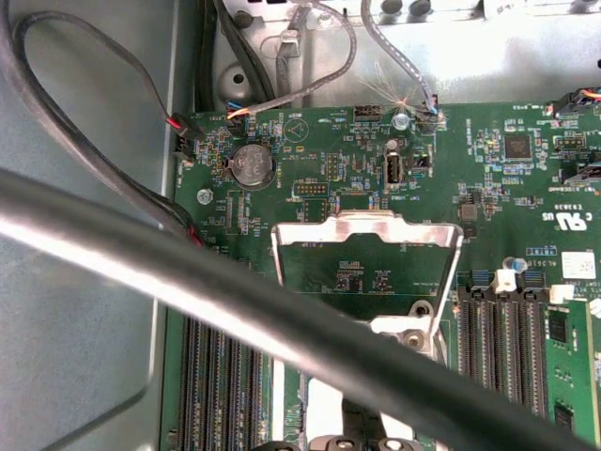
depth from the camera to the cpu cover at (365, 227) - 11.7 centimeters
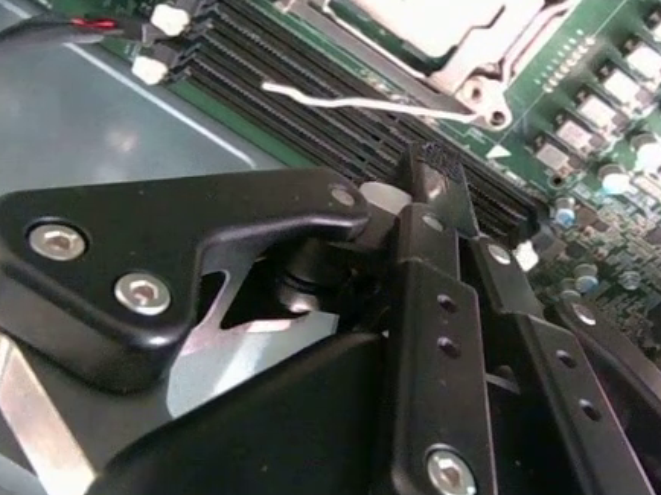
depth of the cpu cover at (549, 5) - 17.0 centimeters
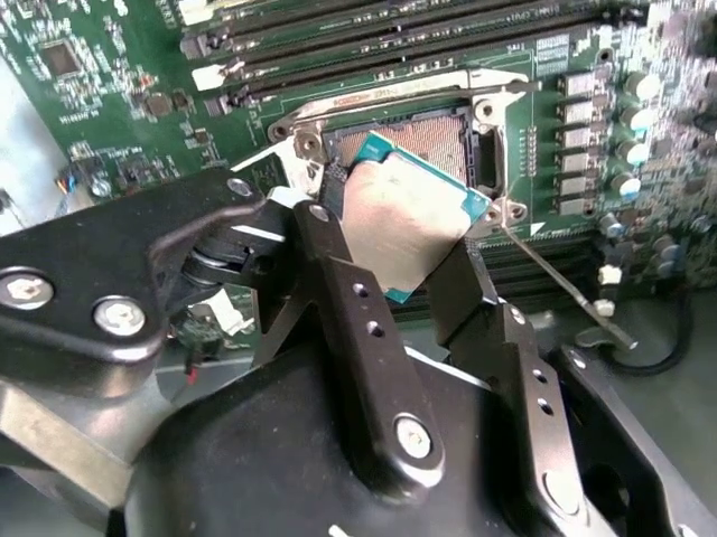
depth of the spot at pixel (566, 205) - 18.9 centimeters
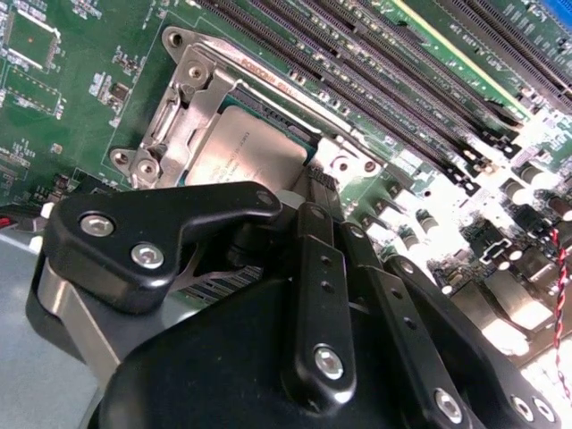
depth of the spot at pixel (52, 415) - 12.6 centimeters
